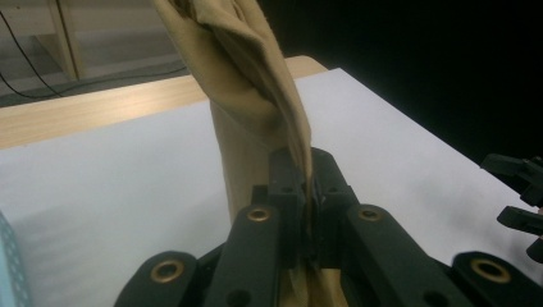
Question: Say how far the point at [91, 13] is from the point at [37, 275]. Measure in inches. Answer in JSON.
Answer: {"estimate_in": 53.1}

Question: Figure out the depth difference between the point at [118, 70] and the closer point at [91, 13]
Measure in inches. Answer in JSON.
Answer: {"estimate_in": 10.8}

Question: How far apart are the point at [62, 204] and the point at [60, 192] in real space, point to point? Measure in inches. Answer in JSON.
Answer: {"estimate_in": 0.6}

Question: The point at [118, 70] to the point at [290, 24], how far? Measure in inches. Answer in JSON.
Answer: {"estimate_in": 36.9}

Question: Which is nearest the camera out of the point at [37, 275] and the point at [60, 192]? Answer in JSON.
Answer: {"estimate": "point at [37, 275]"}

Question: Estimate how far from the lens the point at [101, 278] is. Measure in inches. Answer in JSON.
Answer: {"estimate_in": 9.4}

Question: Which of the point at [290, 24] and the point at [62, 204] is at the front, depth-wise? Answer in JSON.
Answer: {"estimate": "point at [62, 204]"}

